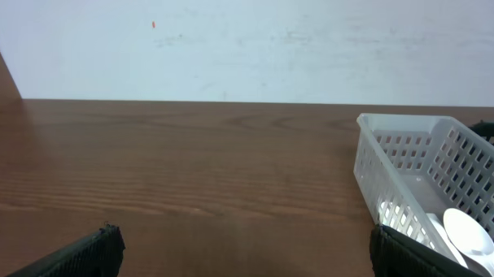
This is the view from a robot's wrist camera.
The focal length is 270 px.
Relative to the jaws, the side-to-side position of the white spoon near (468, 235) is 0.245 m to the right.
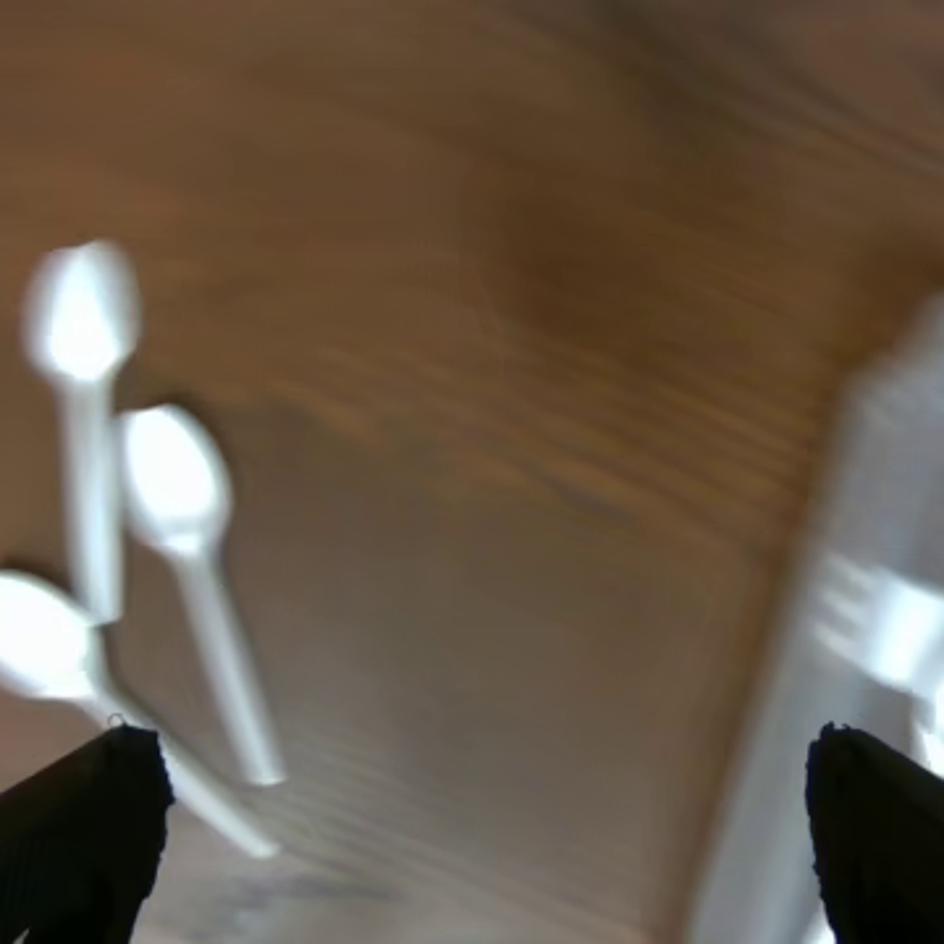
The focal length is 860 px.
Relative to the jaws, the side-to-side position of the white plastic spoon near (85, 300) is 0.174 m to the left.
